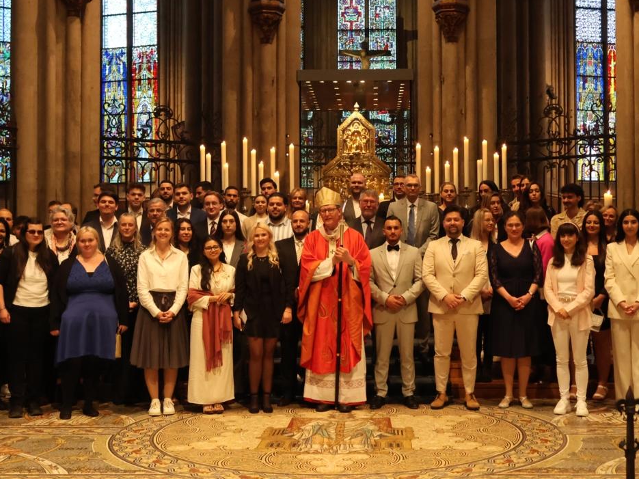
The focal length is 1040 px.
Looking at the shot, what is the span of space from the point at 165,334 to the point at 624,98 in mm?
8150

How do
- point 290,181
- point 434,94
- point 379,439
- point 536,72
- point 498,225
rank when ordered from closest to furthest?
point 379,439
point 498,225
point 290,181
point 434,94
point 536,72

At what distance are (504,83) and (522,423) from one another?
13549mm

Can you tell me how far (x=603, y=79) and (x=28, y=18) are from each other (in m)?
13.7

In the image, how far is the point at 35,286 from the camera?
8731 mm

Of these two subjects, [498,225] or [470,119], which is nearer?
[498,225]

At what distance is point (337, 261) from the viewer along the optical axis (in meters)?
8.86

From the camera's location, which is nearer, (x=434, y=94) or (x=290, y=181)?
(x=290, y=181)

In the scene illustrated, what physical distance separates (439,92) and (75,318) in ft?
29.5

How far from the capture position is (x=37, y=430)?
26.4 feet

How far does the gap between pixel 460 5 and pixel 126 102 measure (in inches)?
392

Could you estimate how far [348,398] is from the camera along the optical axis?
29.0 ft

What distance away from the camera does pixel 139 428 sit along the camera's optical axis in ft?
26.7

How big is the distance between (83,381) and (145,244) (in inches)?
58.7

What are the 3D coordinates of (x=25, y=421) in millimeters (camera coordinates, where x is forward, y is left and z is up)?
(8431, 2349, -1460)

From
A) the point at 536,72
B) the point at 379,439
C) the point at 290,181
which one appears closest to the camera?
the point at 379,439

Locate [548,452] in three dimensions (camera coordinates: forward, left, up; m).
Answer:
(7.05, -1.56, -1.45)

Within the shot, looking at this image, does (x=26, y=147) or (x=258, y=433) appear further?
(x=26, y=147)

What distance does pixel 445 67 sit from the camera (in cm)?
1601

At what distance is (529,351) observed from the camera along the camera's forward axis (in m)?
8.83

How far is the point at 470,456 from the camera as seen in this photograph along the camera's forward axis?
6949mm

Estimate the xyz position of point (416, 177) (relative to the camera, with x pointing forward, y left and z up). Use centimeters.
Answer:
(1014, -95, 61)

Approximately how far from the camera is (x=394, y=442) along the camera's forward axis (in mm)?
7430
